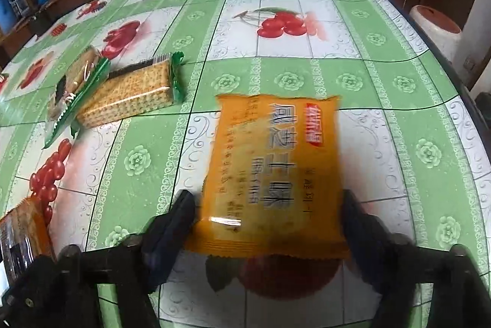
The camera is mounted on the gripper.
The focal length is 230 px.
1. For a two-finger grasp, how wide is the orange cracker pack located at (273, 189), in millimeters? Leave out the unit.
69
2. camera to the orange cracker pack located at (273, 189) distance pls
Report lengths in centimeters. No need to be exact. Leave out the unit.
11
